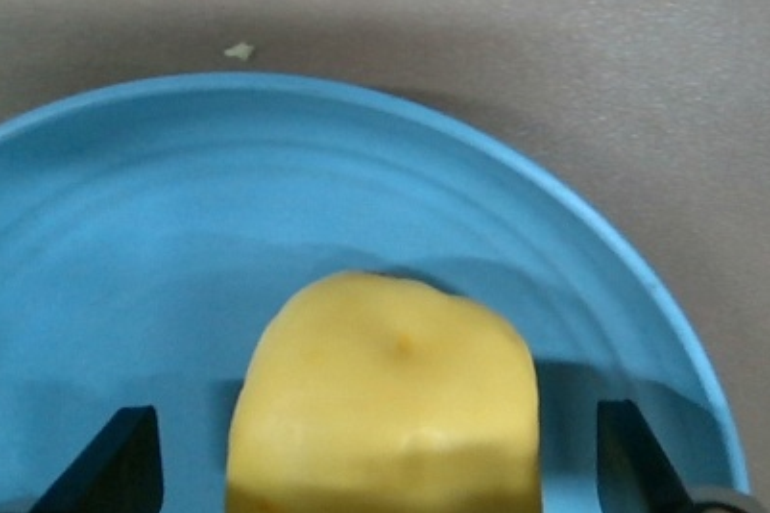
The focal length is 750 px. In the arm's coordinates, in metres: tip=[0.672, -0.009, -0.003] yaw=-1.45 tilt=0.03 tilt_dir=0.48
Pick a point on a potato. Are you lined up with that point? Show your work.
Potato: at (383, 456)
Spot straight below the gripper: (380, 423)
Error right in the picture ≈ 0.002 m
Error up in the picture ≈ 0.010 m (as if seen from straight overhead; perspective puts the point's pixel below the landing spot)
Picture right, in the arm's axes = (cos(yaw), sin(yaw)) = (cos(-1.45), sin(-1.45)) = (0.121, -0.993)
Picture up, in the arm's axes = (-sin(yaw), cos(yaw)) = (0.993, 0.121)
Move = error right * picture right + error up * picture up = 0.002 * (0.121, -0.993) + 0.010 * (0.993, 0.121) = (0.010, -0.001) m
Target = tip + move = (0.672, -0.009) + (0.010, -0.001) = (0.682, -0.010) m
Length of the move = sqrt(0.010^2 + (-0.001)^2) = 0.010 m
Lined up (within 0.02 m)? 0.010 < 0.02, so yes
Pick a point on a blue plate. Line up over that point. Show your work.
Blue plate: at (58, 266)
Spot straight below the gripper: (380, 423)
Error right in the picture ≈ -0.067 m
Error up in the picture ≈ 0.037 m
Picture right, in the arm's axes = (cos(yaw), sin(yaw)) = (cos(-1.45), sin(-1.45)) = (0.121, -0.993)
Picture up, in the arm's axes = (-sin(yaw), cos(yaw)) = (0.993, 0.121)
Move = error right * picture right + error up * picture up = -0.067 * (0.121, -0.993) + 0.037 * (0.993, 0.121) = (0.029, 0.071) m
Target = tip + move = (0.672, -0.009) + (0.029, 0.071) = (0.701, 0.062) m
Length of the move = sqrt(0.029^2 + 0.071^2) = 0.077 m
Lined up before moving (within 0.02 m)? 0.077 >= 0.02, so no
